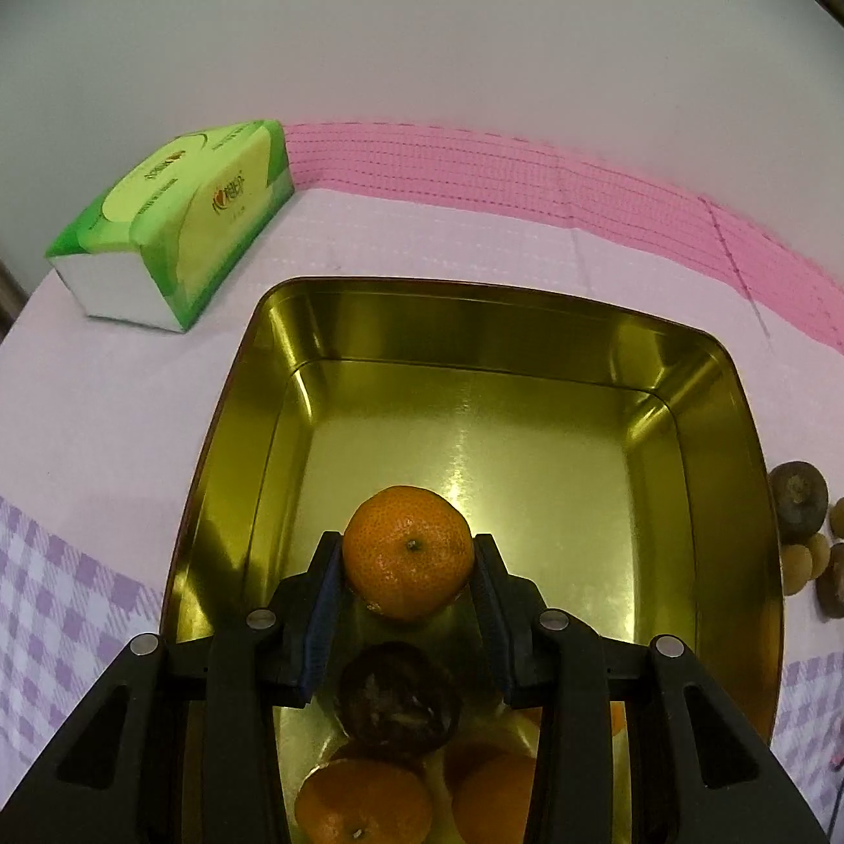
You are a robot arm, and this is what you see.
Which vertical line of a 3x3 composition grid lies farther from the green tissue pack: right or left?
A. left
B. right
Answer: B
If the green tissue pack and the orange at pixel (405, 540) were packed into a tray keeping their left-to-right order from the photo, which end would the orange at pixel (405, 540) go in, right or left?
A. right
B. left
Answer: A
